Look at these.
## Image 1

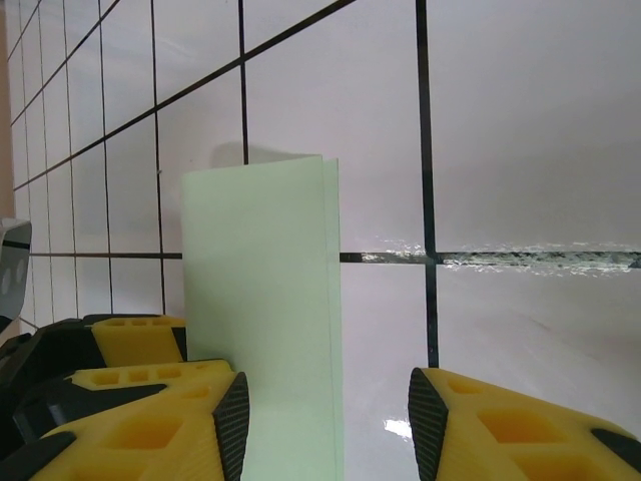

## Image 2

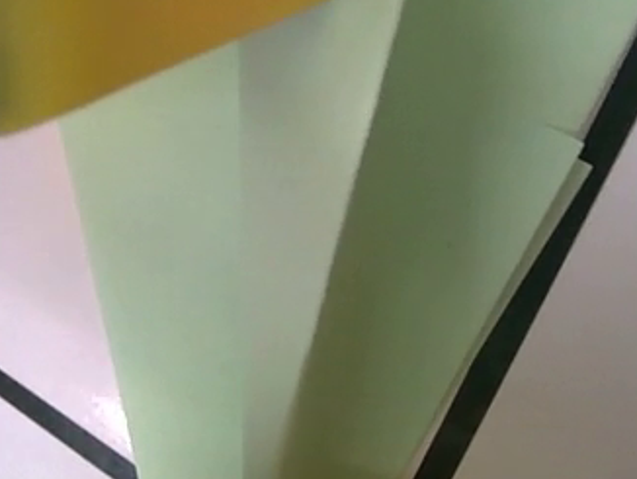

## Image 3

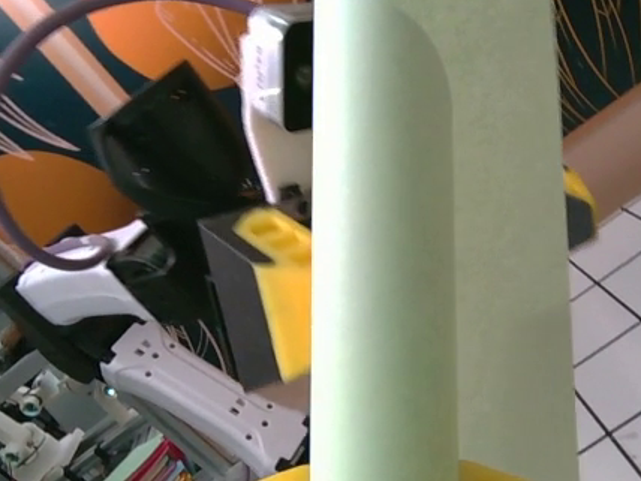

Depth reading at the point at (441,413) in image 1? 0.072 m
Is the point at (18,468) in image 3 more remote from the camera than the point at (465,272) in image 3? Yes
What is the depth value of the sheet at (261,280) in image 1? 0.189 m
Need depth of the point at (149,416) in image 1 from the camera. 0.070 m
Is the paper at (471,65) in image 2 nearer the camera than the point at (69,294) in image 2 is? Yes
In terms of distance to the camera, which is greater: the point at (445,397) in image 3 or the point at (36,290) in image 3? The point at (36,290) in image 3
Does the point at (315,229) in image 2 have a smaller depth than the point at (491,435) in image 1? No
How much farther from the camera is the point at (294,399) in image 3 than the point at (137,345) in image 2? 0.435 m
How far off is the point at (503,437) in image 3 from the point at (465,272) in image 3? 0.034 m
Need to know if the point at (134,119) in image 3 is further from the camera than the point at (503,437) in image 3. Yes
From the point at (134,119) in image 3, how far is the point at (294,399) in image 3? 0.336 m
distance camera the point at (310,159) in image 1 0.168 m
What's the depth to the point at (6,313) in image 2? 0.115 m
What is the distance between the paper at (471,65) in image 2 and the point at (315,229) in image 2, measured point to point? 0.026 m
